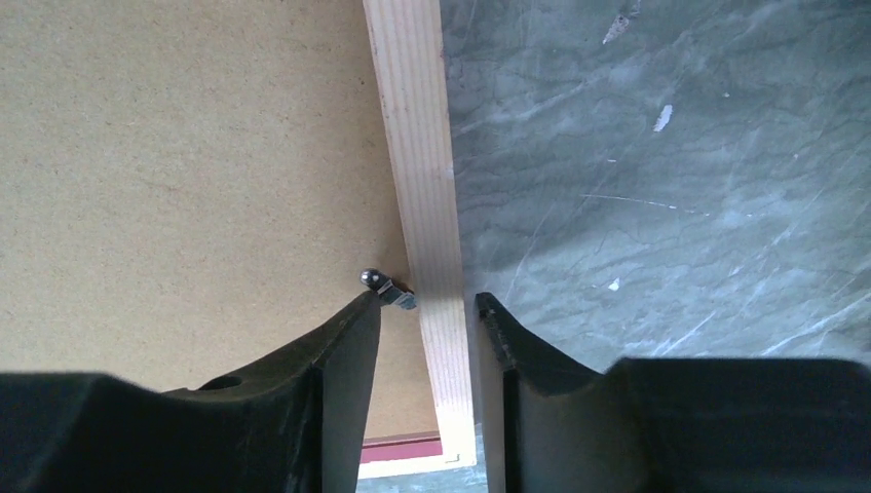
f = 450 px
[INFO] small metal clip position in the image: (390, 290)
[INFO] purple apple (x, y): not in frame
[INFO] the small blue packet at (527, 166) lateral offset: no small blue packet visible
